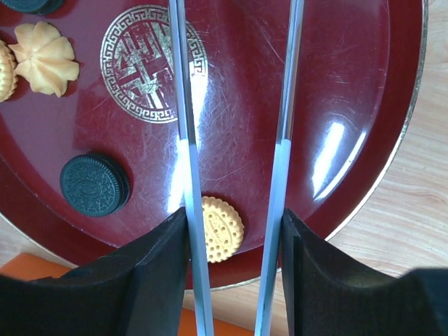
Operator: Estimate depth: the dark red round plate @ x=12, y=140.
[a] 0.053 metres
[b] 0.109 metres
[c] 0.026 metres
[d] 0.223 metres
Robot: d
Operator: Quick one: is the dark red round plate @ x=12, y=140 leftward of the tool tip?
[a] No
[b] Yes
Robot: b
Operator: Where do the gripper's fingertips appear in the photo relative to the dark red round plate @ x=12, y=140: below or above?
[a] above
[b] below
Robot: b
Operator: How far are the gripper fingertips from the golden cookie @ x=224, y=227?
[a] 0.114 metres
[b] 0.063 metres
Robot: b
